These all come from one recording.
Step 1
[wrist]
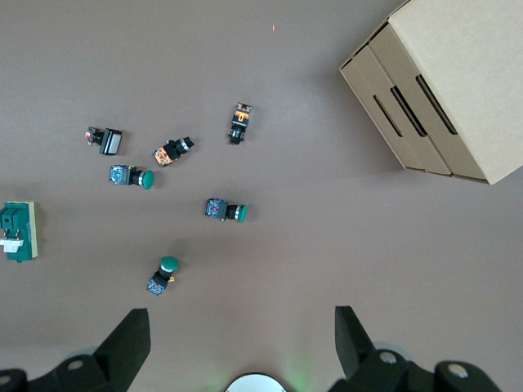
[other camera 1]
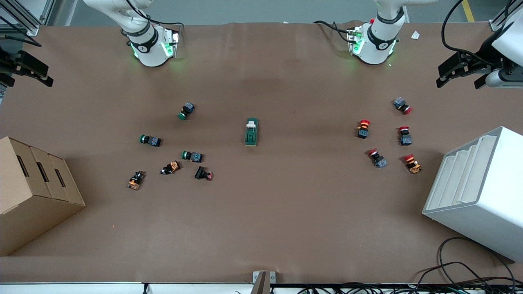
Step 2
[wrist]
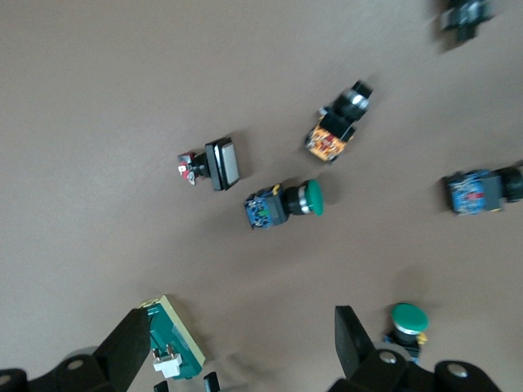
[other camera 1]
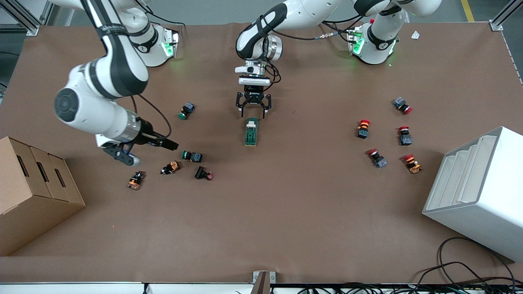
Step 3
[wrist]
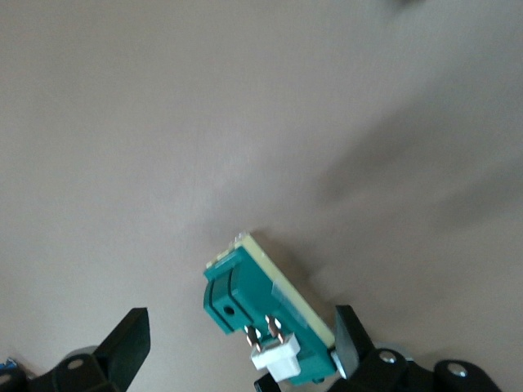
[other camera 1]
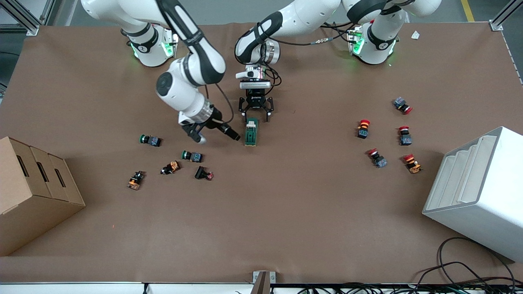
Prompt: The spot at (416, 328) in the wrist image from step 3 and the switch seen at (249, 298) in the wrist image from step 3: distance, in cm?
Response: 12.3

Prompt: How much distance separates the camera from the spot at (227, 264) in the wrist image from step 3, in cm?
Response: 23.5

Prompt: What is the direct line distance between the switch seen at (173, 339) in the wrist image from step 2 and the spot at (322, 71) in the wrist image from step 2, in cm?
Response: 37.4

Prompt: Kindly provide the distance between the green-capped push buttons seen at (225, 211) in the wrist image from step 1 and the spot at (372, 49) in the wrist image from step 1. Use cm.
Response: 37.7

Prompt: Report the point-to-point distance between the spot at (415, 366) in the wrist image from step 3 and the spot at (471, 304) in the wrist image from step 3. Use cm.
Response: 13.1

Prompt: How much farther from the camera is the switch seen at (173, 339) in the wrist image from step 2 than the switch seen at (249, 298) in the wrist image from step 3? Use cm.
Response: 20.3

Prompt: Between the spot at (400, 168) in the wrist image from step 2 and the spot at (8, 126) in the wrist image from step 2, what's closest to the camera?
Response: spot at (400, 168) in the wrist image from step 2

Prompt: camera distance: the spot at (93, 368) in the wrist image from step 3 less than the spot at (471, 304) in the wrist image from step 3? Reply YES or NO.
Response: YES

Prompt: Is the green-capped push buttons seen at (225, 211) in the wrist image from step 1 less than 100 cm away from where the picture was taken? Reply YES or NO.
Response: YES

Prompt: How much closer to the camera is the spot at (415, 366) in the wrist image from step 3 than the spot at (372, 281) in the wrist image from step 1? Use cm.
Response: 57.5

